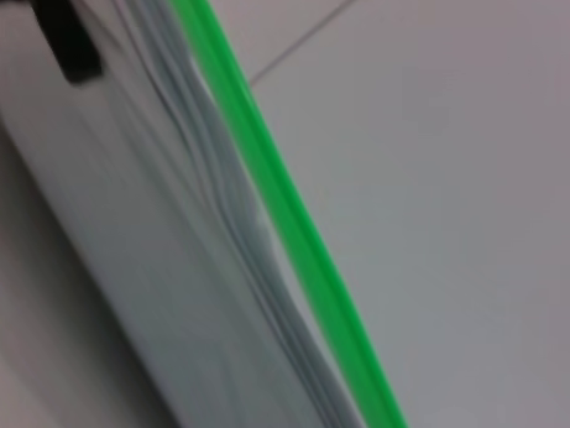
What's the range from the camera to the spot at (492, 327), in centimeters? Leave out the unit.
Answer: 41.7
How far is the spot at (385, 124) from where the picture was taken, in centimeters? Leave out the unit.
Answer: 49.9
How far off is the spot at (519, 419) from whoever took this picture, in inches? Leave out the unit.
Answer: 15.6
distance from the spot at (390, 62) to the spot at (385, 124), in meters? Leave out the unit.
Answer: 0.044
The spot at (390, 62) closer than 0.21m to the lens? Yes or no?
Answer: No.
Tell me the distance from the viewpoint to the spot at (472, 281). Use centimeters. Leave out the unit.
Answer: 43.1
